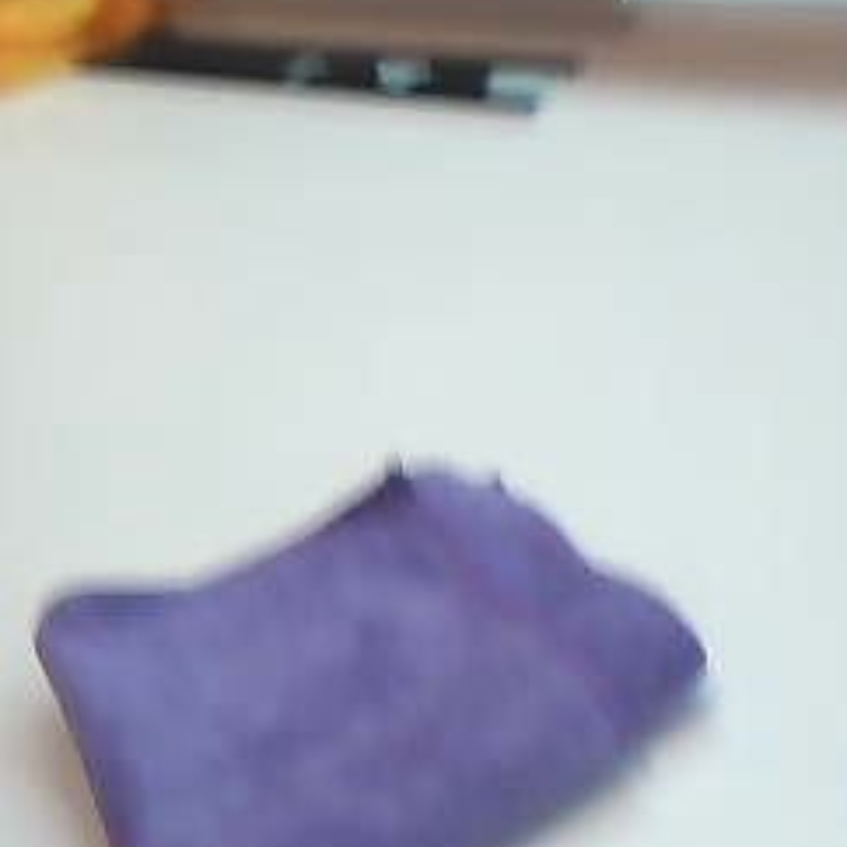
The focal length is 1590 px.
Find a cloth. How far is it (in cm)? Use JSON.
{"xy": [351, 691], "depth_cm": 46.4}
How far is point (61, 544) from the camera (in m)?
0.58
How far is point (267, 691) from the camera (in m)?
0.47
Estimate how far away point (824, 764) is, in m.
0.42
